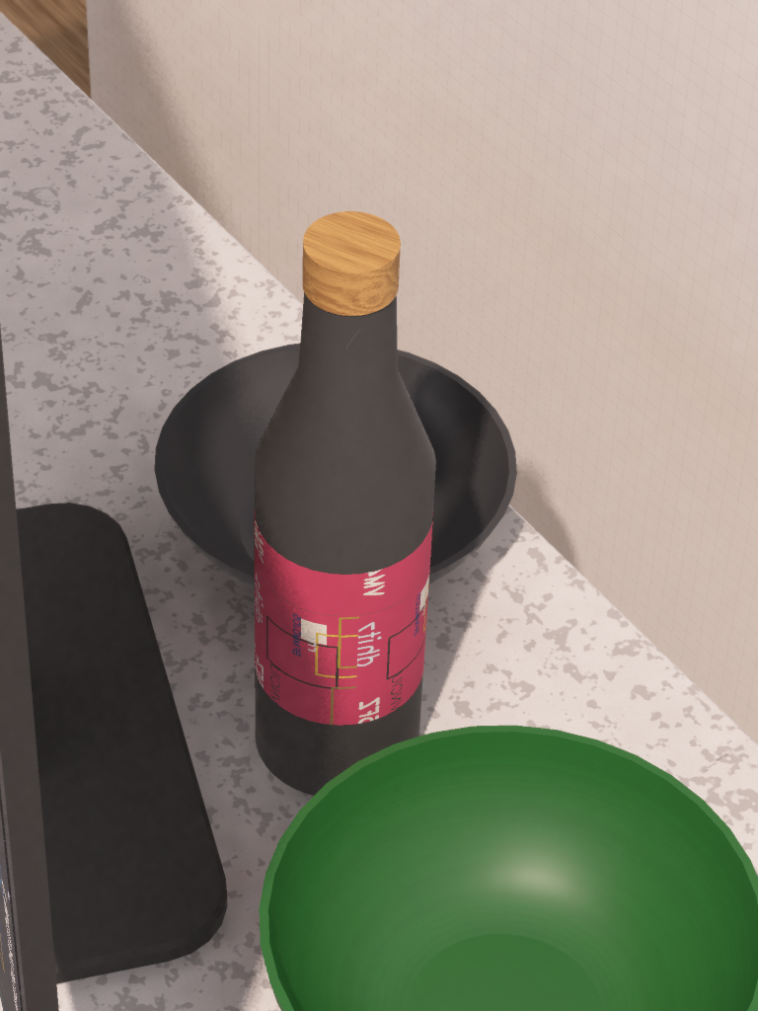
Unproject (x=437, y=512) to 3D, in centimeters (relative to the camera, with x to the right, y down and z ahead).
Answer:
(2.3, 0.3, 109.9)

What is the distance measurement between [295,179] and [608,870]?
54.7cm

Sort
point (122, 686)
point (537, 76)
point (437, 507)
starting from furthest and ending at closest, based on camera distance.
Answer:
1. point (537, 76)
2. point (437, 507)
3. point (122, 686)

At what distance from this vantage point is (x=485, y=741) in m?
0.957

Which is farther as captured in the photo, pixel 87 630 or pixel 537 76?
pixel 537 76

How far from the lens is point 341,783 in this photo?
3.074 feet

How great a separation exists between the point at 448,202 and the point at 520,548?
251mm

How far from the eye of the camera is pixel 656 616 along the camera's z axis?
4.207 ft

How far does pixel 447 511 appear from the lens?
109.6 centimetres

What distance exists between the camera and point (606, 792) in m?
0.958

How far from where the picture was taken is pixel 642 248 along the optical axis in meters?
1.172

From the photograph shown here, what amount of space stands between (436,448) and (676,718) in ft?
0.503

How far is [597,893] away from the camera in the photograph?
37.82 inches

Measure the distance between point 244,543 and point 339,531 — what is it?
7.18 inches

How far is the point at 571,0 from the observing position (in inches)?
44.98

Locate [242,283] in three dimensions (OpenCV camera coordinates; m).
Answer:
(-0.059, -0.095, 1.204)

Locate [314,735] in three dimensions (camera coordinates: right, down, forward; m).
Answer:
(-0.023, 0.080, 0.981)

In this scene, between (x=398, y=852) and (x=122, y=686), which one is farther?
(x=122, y=686)

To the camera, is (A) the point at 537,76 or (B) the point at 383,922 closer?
(B) the point at 383,922

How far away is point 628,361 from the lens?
121.6 cm

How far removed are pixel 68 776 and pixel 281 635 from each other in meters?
0.101

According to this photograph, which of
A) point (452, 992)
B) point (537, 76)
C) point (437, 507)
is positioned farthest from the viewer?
point (537, 76)

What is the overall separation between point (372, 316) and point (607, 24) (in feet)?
1.011
